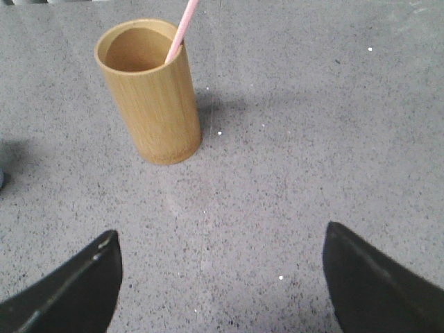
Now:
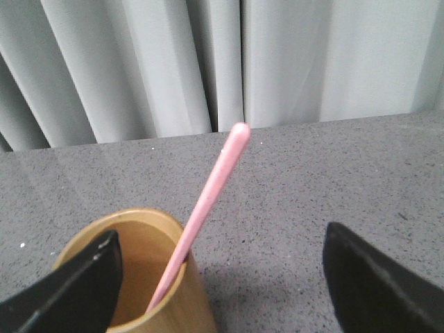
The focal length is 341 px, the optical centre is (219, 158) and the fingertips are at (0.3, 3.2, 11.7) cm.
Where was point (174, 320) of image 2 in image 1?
[176, 81]
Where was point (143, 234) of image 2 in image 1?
[150, 39]
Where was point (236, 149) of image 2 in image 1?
out of view
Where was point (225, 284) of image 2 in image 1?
[204, 100]
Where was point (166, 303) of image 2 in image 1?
[171, 62]
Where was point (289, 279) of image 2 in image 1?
[249, 97]
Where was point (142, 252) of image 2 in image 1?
[149, 57]
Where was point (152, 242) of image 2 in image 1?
[156, 47]
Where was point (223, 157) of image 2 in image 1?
out of view
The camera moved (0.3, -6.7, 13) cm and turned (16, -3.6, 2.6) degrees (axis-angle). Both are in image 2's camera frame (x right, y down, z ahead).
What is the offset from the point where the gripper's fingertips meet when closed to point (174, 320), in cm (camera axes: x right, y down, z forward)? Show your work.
Same point in image 1: (176, 81)
Lens distortion: small
Without the rotation = (176, 81) rotated by (-16, 3.6, -2.6) degrees = (197, 179)
Parallax in y = 179 - 320 = -141 px
Pixels from centre = 179 - 158 = 21 px
Depth = (focal length · move down - pixels from centre · move ahead) / parallax = (341 · (-6.7) - 21 · 13) / (-141) = (-2284.7 - 273) / (-141) = -2557.7 / (-141) = 18.1 cm
Right of the camera = (x - centre x) · depth / focal length = (174 - 219) · 18.1 / 341 = -2.4 cm
Down from the camera = (y - centre y) · depth / focal length = (320 - 158) · 18.1 / 341 = 8.6 cm
Offset = (right, down, depth) - fingertips = (-2.4, 8.6, 18.1) - (0.3, 3.2, 11.7) = (-2.7, 5.4, 6.4) cm
If I closed now, would that point be between the fingertips? no
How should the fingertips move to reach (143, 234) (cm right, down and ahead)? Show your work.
Same point in image 1: (150, 39)
Lens distortion: small
Without the rotation = (150, 39) rotated by (-16, 3.6, -2.6) degrees = (172, 142)
Parallax in y = 142 - 234 = -92 px
Pixels from centre = 142 - 158 = -16 px
Depth = (focal length · move down - pixels from centre · move ahead) / parallax = (341 · (-6.7) - (-16) · 13) / (-92) = (-2284.7 - (-208)) / (-92) = -2076.7 / (-92) = 22.6 cm
Right of the camera = (x - centre x) · depth / focal length = (143 - 219) · 22.6 / 341 = -5.0 cm
Down from the camera = (y - centre y) · depth / focal length = (234 - 158) · 22.6 / 341 = 5.0 cm
Offset = (right, down, depth) - fingertips = (-5.0, 5.0, 22.6) - (0.3, 3.2, 11.7) = (-5.3, 1.8, 10.9) cm
If I closed now, would that point be between the fingertips? no
